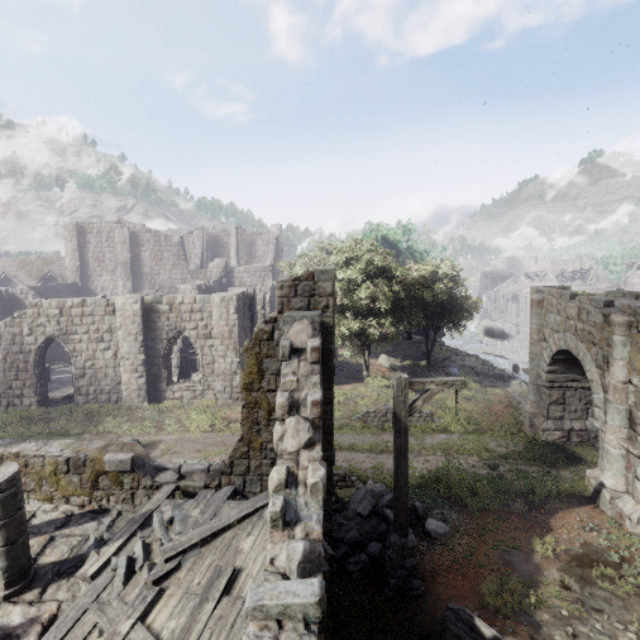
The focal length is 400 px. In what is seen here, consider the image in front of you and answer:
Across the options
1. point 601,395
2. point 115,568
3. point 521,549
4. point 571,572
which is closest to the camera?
point 115,568

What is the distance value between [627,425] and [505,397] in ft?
37.9

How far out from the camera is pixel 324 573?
317 inches

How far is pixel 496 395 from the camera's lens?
904 inches

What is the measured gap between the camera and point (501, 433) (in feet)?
54.3

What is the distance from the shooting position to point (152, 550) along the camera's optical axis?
8074mm

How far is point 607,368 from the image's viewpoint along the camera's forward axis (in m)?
11.8

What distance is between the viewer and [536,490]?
12538 mm

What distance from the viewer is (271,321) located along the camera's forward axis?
961 cm

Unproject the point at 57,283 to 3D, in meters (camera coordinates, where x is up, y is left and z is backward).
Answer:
(3.39, 23.96, -37.93)

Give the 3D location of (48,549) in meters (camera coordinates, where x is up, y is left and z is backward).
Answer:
(-4.77, 5.64, -8.99)

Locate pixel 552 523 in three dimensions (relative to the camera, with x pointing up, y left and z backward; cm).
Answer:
(-548, -631, -1107)

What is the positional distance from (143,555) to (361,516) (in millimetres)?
5785

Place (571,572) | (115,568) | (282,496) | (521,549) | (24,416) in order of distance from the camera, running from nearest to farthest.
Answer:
(282,496)
(115,568)
(571,572)
(521,549)
(24,416)

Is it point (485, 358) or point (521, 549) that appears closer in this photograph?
point (521, 549)

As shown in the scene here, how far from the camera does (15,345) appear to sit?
2221cm

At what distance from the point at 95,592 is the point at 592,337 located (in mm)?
14188

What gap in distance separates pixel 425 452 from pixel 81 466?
36.6ft

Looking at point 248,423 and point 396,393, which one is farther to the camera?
point 248,423

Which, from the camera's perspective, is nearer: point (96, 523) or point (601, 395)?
point (96, 523)

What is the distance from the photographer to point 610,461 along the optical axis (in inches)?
452

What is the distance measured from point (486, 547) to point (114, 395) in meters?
19.7

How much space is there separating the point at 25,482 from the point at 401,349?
3170 cm
